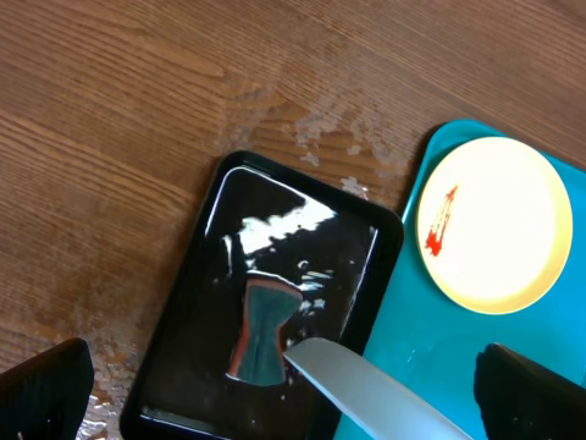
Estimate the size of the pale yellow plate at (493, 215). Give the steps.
Real size ≈ 19.2 cm
Edges: (494, 137), (494, 313)
Size in pixels = 313 - 137 = 176 px
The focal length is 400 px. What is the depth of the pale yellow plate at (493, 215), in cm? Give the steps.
Depth = focal length × real size / size in pixels = 400 × 19.2 / 176 = 43.6 cm
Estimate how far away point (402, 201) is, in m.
0.42
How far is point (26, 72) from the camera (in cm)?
34.8
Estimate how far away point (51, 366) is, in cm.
7.9
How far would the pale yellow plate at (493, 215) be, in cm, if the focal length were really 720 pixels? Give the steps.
Depth = focal length × real size / size in pixels = 720 × 19.2 / 176 = 78.5 cm
